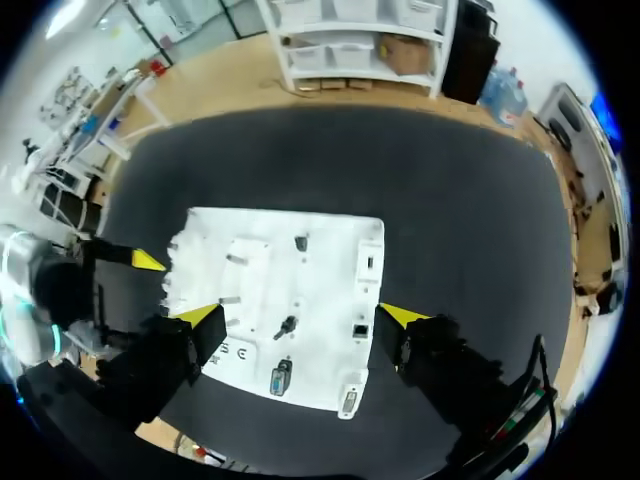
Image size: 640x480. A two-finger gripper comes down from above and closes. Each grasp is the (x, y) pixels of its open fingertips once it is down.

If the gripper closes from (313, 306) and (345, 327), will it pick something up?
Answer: No

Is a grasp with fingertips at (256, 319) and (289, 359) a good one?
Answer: No

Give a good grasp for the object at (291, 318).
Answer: [[269, 312], [307, 343]]

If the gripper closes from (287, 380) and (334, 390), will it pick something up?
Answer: No

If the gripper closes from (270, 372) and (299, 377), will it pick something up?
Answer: Yes

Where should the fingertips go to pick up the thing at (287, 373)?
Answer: [[269, 372], [300, 376]]

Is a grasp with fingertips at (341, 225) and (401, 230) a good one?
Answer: No

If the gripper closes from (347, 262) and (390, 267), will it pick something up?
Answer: Yes

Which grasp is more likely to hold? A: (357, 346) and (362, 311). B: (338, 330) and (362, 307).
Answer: A

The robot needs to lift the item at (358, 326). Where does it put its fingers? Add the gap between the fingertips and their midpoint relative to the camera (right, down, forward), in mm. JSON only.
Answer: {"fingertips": [[343, 328], [377, 328]], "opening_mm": 39, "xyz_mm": [57, 105, 214]}

